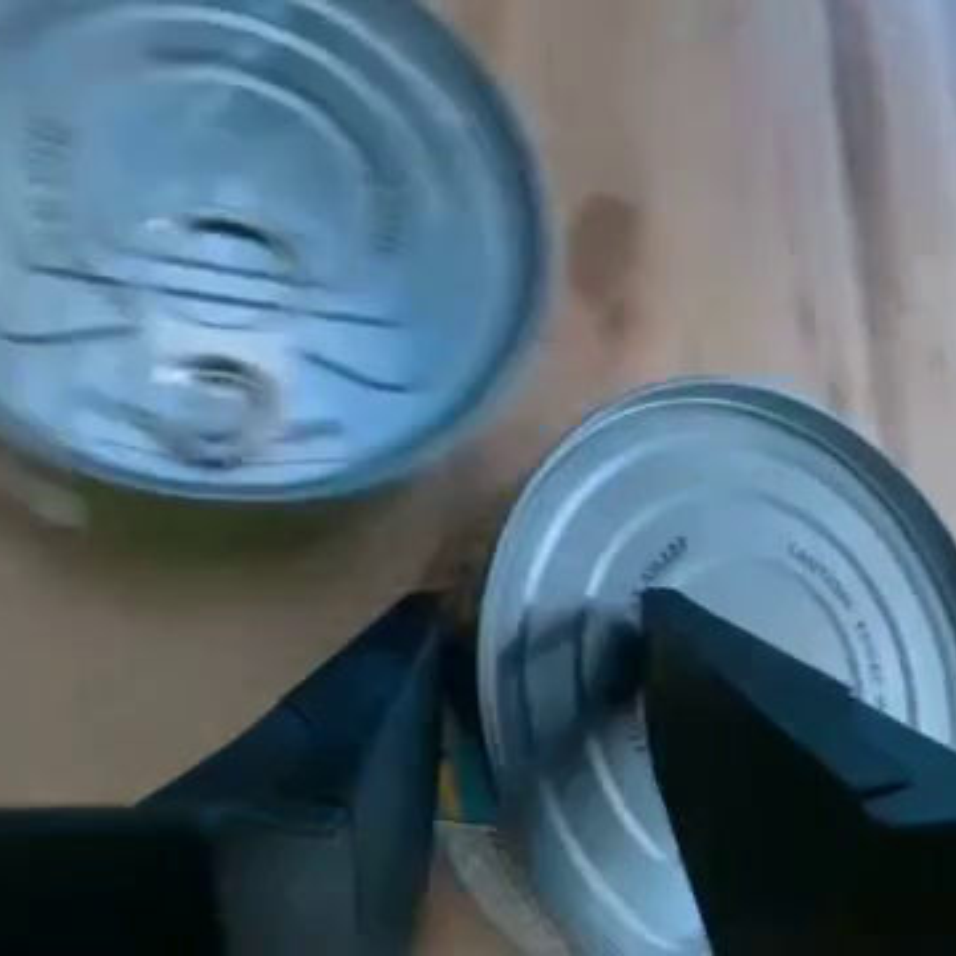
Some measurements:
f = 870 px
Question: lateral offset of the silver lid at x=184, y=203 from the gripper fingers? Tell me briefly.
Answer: Maybe 4.5 centimeters to the left.

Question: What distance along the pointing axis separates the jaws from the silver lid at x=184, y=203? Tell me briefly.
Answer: Roughly 1.4 centimeters ahead of the tips.

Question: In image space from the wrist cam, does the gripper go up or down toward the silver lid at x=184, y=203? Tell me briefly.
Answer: Looks like up.

